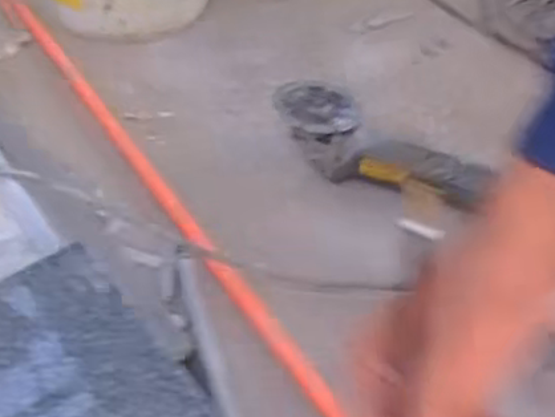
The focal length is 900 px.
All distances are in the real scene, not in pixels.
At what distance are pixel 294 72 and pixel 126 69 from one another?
9.27 inches

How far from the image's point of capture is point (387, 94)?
1.247 metres

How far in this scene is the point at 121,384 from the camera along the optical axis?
1.855 feet

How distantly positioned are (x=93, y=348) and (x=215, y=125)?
0.626 metres

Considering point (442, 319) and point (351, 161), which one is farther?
point (351, 161)

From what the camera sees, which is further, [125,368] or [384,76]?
[384,76]

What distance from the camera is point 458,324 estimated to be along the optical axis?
1.216 ft

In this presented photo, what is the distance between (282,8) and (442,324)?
42.54 inches

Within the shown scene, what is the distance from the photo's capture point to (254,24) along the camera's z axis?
133.9 centimetres

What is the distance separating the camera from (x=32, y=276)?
61.8cm

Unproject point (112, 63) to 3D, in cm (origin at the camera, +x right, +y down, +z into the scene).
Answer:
(-22.4, -19.7, 120.5)

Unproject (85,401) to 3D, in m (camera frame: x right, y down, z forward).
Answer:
(-0.116, 0.115, 0.557)

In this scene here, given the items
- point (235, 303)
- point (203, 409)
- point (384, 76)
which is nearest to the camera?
point (203, 409)

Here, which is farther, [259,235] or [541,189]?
[259,235]

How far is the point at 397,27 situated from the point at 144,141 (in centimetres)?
47.4

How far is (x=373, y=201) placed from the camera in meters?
1.094

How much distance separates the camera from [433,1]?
143.1 centimetres

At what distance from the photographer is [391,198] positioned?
1098 millimetres

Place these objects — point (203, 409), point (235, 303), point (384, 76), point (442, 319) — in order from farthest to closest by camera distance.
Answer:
point (384, 76)
point (235, 303)
point (203, 409)
point (442, 319)

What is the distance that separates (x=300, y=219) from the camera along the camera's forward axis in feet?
3.453

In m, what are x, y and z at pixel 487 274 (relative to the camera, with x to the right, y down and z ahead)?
(0.085, 0.026, 0.373)

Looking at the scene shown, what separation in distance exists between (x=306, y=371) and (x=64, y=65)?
0.557 meters

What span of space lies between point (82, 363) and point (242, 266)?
0.363 m
